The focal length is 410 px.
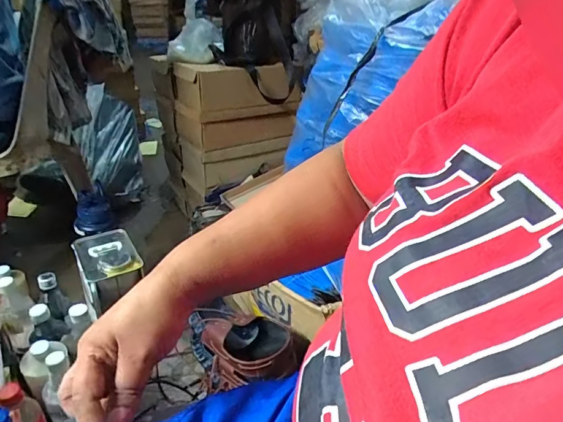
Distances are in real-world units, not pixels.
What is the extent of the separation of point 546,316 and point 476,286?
0.03 meters

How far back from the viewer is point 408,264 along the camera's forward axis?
18.4 centimetres

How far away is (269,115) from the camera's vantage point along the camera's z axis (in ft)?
3.77

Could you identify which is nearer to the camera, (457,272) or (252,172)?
(457,272)

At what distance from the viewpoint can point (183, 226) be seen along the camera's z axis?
135.2 cm

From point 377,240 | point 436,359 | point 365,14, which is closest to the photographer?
point 436,359

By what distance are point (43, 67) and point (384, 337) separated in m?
0.85

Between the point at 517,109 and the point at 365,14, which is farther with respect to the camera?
the point at 365,14

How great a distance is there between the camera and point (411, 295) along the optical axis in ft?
0.58

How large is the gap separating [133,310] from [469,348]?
9.64 inches

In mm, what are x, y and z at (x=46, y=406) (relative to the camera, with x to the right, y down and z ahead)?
(-374, 311, 654)

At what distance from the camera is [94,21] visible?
0.81m

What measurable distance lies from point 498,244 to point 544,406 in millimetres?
62

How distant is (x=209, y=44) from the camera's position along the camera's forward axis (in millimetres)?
1159

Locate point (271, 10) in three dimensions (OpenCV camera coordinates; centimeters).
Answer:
(-2.7, -56.4, 115.6)

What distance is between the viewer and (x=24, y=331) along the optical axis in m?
0.85

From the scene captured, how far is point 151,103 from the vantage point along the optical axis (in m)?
2.37

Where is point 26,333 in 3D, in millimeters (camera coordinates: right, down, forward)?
(-530, 255, 851)

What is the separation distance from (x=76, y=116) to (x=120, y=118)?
58.4 centimetres

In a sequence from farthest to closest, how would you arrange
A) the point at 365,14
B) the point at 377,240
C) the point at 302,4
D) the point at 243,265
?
the point at 302,4, the point at 365,14, the point at 243,265, the point at 377,240

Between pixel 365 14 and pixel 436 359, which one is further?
pixel 365 14

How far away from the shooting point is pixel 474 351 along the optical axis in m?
0.15

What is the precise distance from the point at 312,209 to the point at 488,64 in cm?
18.9
